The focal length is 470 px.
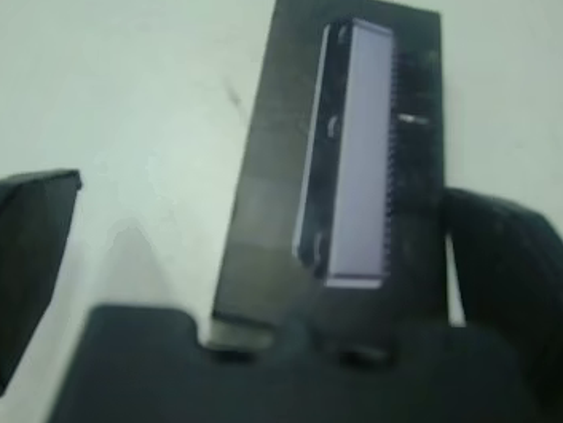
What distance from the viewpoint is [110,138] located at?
0.474 feet

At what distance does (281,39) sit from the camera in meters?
0.137

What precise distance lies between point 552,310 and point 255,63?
125mm

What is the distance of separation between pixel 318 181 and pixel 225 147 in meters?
0.045

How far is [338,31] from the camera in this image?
141 mm

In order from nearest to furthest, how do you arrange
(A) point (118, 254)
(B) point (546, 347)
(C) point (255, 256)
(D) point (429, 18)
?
(B) point (546, 347) → (C) point (255, 256) → (A) point (118, 254) → (D) point (429, 18)

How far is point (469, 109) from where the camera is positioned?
17.2cm

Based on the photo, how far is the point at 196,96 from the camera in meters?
0.157

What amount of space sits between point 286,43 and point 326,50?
0.038 feet

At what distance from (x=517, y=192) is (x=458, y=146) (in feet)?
0.079

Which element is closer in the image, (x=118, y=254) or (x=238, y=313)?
(x=238, y=313)

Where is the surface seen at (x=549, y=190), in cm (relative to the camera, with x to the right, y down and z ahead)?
(8.9, -0.7, 16.1)

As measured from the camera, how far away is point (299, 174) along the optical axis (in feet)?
0.380

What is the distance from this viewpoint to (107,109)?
0.149 meters

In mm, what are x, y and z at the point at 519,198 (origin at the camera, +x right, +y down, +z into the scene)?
(77, -4, 158)

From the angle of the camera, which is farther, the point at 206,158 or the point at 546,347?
the point at 206,158

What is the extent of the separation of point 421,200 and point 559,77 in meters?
0.111

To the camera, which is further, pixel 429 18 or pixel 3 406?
pixel 429 18

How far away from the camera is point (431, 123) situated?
130 mm

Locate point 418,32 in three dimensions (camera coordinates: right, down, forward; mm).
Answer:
(41, -54, 146)

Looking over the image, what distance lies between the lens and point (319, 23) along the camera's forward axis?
0.142 metres

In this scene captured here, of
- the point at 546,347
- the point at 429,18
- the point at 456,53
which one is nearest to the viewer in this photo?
the point at 546,347
